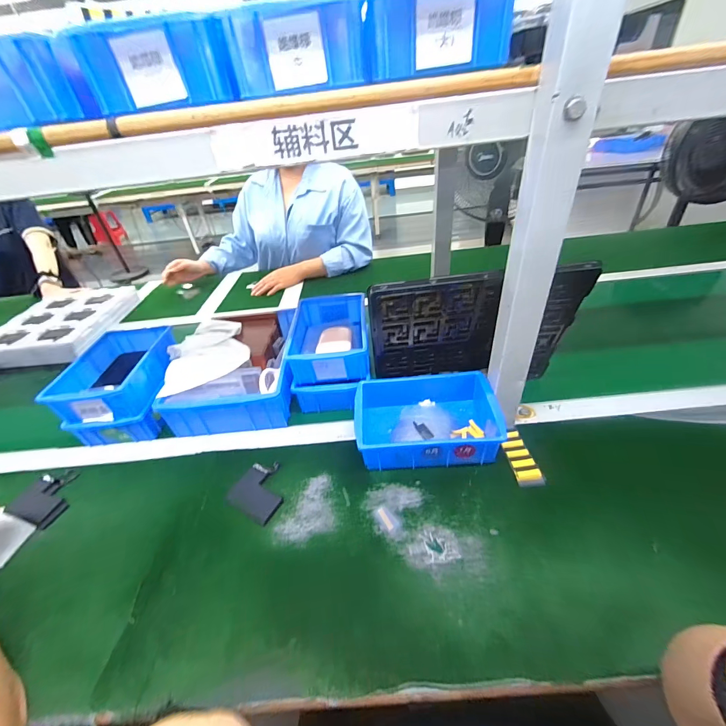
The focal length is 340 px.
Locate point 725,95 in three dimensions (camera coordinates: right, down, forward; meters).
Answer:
(1.092, -0.805, 1.017)

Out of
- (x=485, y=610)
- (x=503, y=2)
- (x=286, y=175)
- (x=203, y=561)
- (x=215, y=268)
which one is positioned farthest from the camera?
(x=215, y=268)

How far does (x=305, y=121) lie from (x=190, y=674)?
1.781 ft

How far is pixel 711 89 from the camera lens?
41.90 inches

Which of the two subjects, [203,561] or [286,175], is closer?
[203,561]

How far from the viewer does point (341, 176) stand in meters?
1.03

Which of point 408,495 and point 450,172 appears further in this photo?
point 450,172

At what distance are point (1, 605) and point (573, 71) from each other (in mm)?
793

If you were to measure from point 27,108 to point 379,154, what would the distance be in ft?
1.08

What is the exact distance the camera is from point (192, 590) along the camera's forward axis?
387 mm

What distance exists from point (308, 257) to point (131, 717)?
3.322 feet

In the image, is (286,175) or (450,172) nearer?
(450,172)

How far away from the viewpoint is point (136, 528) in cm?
44.8

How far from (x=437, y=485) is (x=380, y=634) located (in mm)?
182

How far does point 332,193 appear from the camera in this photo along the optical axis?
3.391 feet

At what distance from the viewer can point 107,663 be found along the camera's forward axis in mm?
339

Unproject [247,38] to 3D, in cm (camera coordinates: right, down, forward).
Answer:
(-10.3, -28.8, 30.0)

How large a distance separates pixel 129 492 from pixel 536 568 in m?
0.55

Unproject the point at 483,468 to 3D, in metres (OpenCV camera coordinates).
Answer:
(0.168, 0.146, 0.470)

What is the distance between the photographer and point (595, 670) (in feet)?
0.97

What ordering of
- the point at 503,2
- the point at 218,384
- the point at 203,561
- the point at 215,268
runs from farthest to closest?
the point at 215,268 → the point at 218,384 → the point at 203,561 → the point at 503,2

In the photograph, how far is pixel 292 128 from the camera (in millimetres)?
323

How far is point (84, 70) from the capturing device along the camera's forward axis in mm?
304
